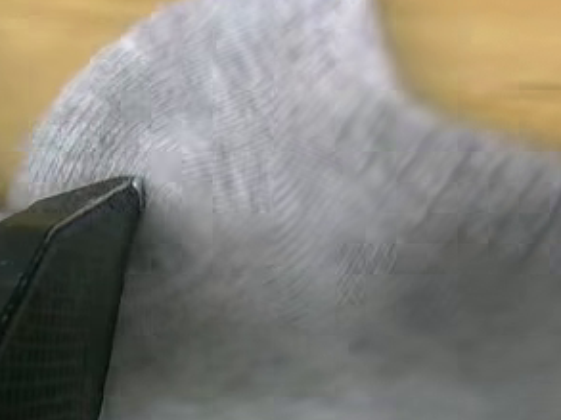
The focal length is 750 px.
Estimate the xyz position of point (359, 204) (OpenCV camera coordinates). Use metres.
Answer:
(0.010, -0.001, 0.093)

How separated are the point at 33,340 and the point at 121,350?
0.031 m

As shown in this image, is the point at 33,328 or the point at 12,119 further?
the point at 12,119

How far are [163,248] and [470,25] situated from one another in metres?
0.055

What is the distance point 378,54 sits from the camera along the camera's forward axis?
9.9 cm

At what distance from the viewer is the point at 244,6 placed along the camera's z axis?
106 mm

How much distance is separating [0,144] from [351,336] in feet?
0.197

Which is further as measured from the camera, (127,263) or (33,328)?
(127,263)

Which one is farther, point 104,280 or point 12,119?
point 12,119

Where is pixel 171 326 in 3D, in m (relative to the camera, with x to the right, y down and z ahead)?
(-0.014, 0.015, 0.102)

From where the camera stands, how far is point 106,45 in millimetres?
116

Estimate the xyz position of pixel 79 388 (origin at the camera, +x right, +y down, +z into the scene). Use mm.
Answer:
(-21, 19, 85)

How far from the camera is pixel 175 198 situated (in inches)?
4.02

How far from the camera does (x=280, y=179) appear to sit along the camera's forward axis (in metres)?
0.098

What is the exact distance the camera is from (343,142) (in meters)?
0.094

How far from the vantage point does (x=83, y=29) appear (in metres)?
0.117

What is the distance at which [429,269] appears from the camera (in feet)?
0.303

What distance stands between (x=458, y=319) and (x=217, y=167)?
1.45 inches

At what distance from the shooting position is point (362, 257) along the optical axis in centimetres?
9.4
